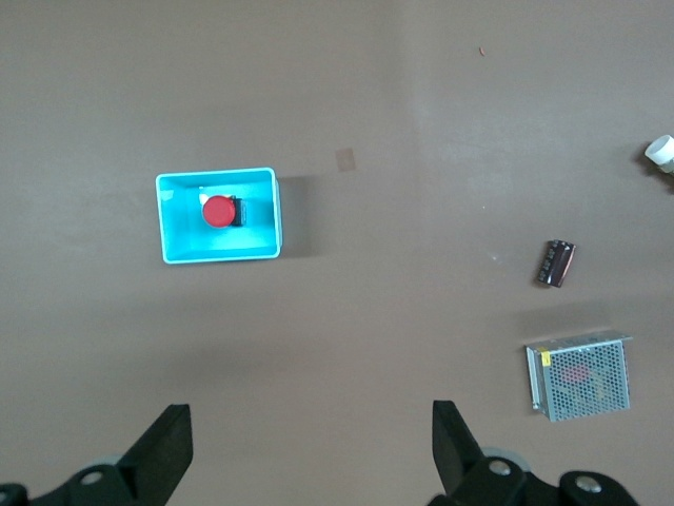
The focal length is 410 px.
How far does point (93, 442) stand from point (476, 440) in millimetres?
561

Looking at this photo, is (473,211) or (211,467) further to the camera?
(211,467)

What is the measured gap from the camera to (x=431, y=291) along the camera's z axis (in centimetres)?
56.9

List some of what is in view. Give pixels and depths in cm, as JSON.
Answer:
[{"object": "red button", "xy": [218, 210], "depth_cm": 48.2}, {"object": "cyan box", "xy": [222, 256], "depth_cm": 50.6}]

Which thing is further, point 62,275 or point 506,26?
point 62,275

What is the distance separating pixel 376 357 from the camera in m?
0.58

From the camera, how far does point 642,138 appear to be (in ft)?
1.79

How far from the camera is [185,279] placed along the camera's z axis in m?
0.57

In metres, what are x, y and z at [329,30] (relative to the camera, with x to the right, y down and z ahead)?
(-0.015, -0.301, 0.536)

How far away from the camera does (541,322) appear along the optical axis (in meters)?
0.57

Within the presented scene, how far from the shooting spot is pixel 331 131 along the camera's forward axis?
1.803 feet

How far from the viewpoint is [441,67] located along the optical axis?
54.0 centimetres

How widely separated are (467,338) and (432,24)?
428mm

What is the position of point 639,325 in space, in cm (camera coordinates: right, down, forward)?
(42.3, 9.5, 57.1)

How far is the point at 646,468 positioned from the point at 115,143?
34.83 inches

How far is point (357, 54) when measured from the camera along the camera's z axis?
0.54 meters

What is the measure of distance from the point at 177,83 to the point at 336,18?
229 millimetres
